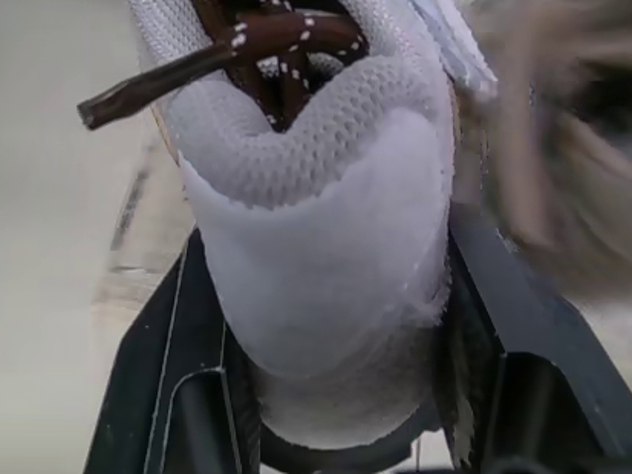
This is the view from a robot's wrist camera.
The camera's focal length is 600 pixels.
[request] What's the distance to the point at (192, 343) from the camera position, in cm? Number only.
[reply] 6.5
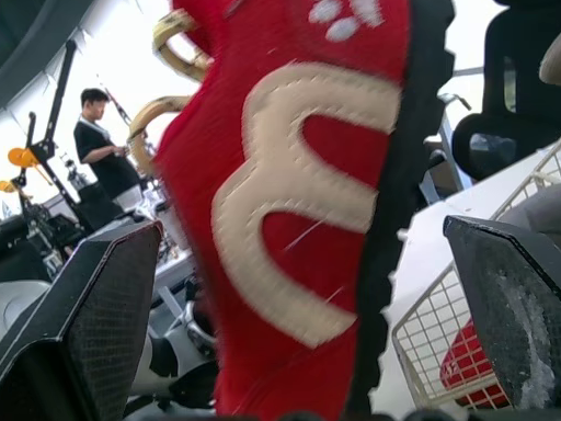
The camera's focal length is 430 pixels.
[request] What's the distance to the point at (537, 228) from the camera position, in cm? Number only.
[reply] 17.9
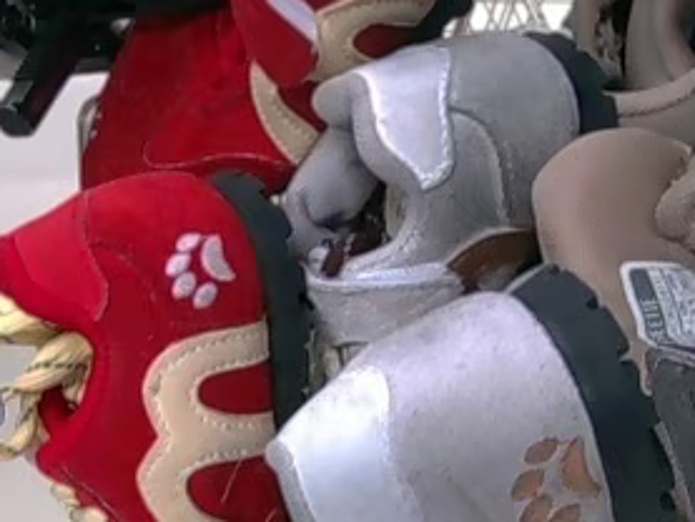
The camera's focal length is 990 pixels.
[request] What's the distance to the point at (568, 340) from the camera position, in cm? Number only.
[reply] 17.1
